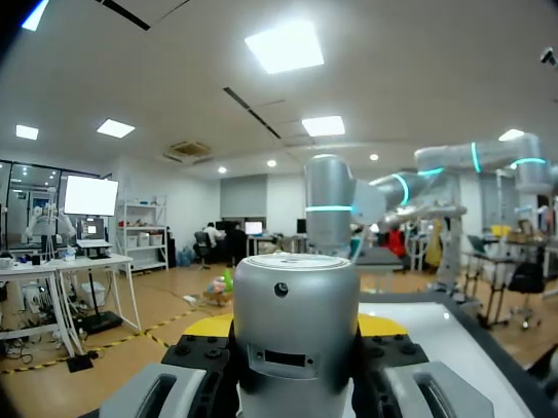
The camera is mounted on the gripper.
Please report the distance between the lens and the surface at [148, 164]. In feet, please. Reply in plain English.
The depth is 14.5 feet.
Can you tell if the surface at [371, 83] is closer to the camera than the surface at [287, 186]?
yes
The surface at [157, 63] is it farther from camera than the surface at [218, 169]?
no
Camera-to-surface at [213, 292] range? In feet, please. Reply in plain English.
Its depth is about 8.0 feet.
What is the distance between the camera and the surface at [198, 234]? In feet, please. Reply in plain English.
Looks like 16.9 feet.
